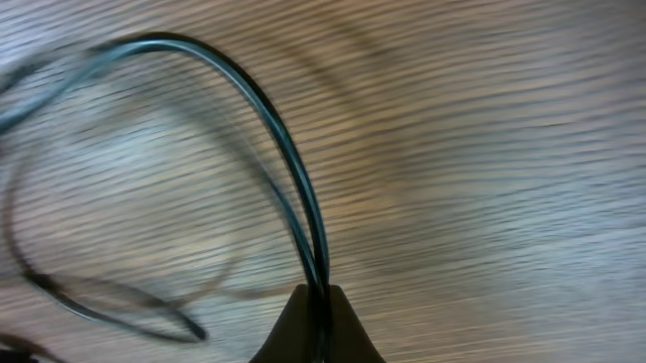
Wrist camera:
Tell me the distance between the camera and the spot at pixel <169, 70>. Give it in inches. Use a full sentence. The spot at pixel <169, 70> lies at roughly 3.9 in from the camera.
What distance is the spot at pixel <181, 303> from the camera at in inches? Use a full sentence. Along the camera's viewing axis, the spot at pixel <181, 303> is 5.2 in out.
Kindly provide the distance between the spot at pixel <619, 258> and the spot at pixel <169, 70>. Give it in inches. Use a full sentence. A string stretched from the spot at pixel <619, 258> to the spot at pixel <169, 70> would measure 6.7 in.
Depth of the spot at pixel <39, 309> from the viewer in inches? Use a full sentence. The distance from the camera to the spot at pixel <39, 309> comes out to 5.3 in.
